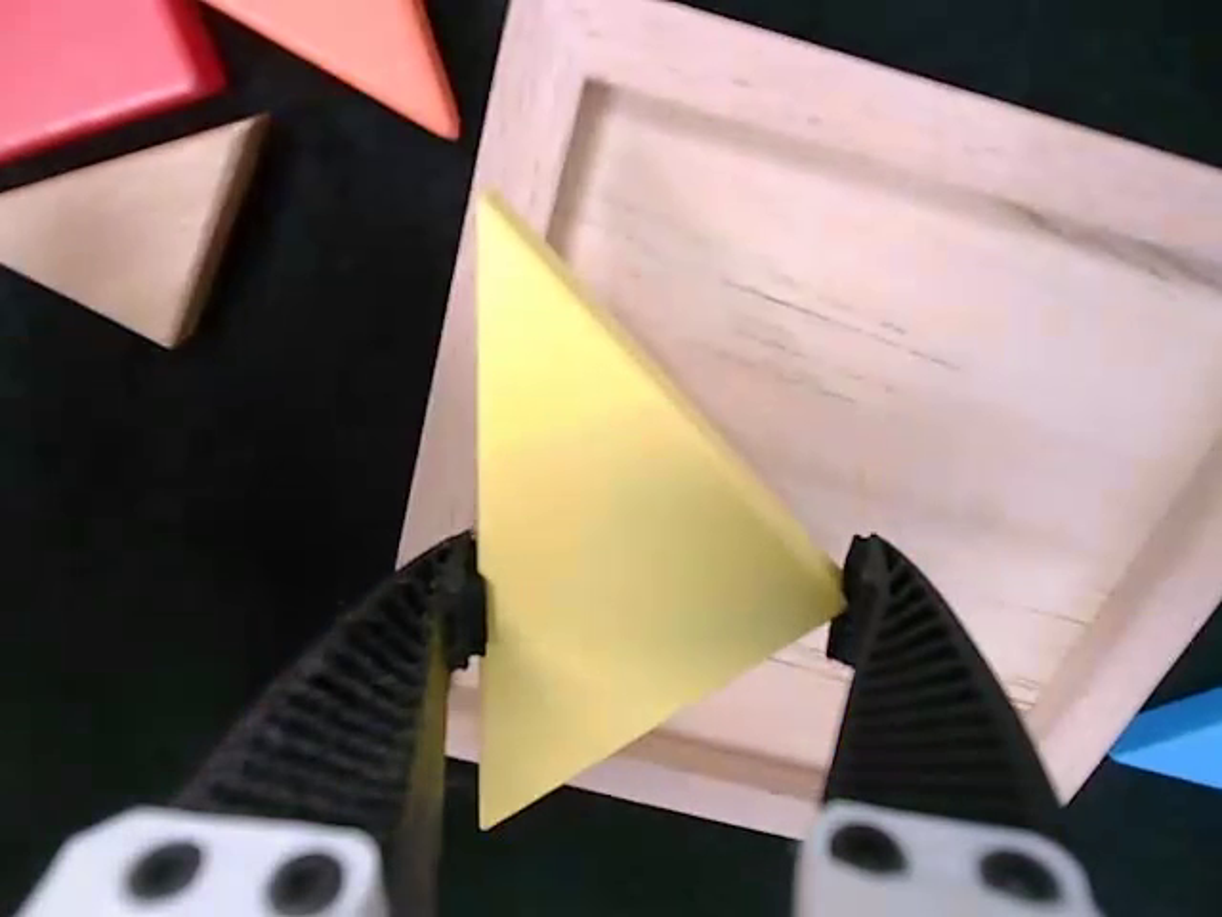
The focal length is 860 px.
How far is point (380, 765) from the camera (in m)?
0.09
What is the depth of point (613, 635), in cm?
11.6
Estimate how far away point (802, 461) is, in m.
0.13
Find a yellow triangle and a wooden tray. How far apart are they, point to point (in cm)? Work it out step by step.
Yellow triangle: at (613, 554), depth ≈ 11.3 cm
Wooden tray: at (915, 325), depth ≈ 12.1 cm
Gap in the image plane ≈ 5.2 cm
Depth gap = 12.1 − 11.3 = 0.8 cm
Straight-line distance = √(gap in the image plane² + depth gap²) = √(5.2² + 0.8²) = 5.3 cm
